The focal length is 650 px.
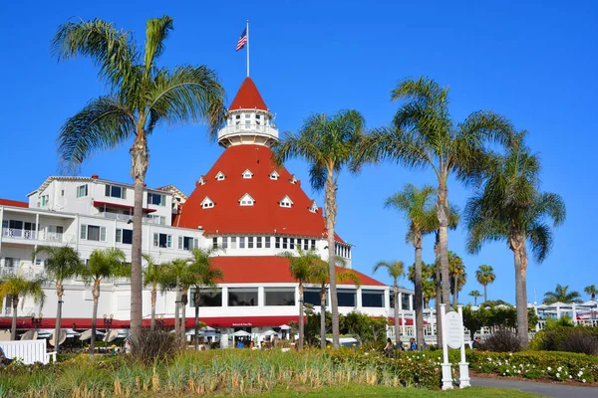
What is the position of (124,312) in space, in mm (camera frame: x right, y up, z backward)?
(-16401, -10701, -61125)

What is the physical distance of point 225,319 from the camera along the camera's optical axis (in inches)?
2303

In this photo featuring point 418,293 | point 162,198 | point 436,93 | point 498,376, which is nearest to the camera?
point 498,376

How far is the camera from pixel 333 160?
32.4 m

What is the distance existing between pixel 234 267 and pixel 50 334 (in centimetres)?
1882

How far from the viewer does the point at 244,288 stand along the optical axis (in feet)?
196

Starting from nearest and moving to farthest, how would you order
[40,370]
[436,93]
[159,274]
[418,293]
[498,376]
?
[40,370], [498,376], [436,93], [418,293], [159,274]

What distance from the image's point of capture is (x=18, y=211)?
56062 millimetres

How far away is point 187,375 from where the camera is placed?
1587 cm

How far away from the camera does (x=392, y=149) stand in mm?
29328

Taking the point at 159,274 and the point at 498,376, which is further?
the point at 159,274

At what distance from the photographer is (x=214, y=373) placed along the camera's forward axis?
16.0 meters

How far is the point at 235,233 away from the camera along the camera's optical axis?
217 ft

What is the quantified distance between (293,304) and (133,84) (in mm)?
39981

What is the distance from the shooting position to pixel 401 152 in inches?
1147

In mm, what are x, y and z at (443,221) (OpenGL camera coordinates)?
(5899, -919, -26703)

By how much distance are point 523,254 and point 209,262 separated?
26.7 m

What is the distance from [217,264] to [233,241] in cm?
422

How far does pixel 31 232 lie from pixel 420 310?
113 ft

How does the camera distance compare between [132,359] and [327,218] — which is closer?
[132,359]

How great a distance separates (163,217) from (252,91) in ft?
65.6

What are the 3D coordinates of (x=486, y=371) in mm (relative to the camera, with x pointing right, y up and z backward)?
(7016, -6458, -24344)

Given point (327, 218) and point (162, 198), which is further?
point (162, 198)
